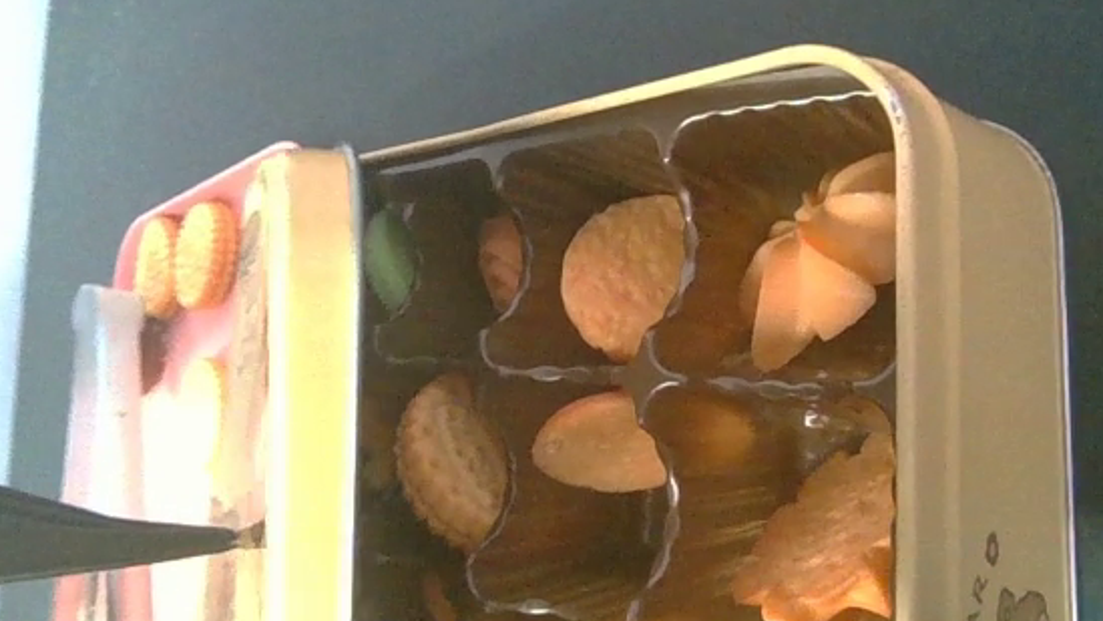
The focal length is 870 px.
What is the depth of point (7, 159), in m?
0.728
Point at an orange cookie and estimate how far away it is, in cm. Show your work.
Location: (205, 248)
Endpoints: (206, 201), (206, 306)
Apparent span = 306 - 201 = 105 px
True span ≈ 4.6 cm
Distance from the camera = focal length · true span / apparent span = 870 · 4.6 / 105 = 38.1 cm
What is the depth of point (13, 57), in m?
0.745
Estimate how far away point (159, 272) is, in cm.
41.0
